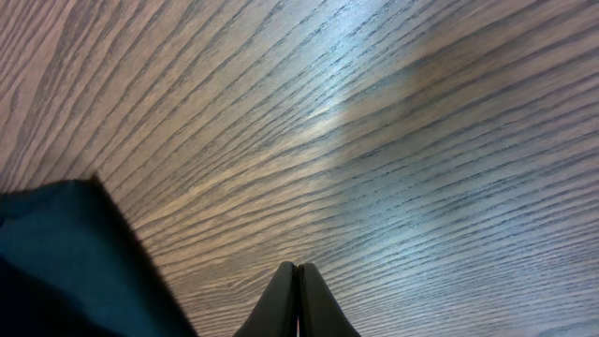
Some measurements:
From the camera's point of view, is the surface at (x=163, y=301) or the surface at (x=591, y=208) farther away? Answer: the surface at (x=163, y=301)
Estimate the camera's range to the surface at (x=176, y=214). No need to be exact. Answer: 207 millimeters
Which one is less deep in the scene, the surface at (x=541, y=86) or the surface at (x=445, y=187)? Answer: the surface at (x=541, y=86)
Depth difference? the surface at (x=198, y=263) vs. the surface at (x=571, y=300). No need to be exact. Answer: 69 millimeters
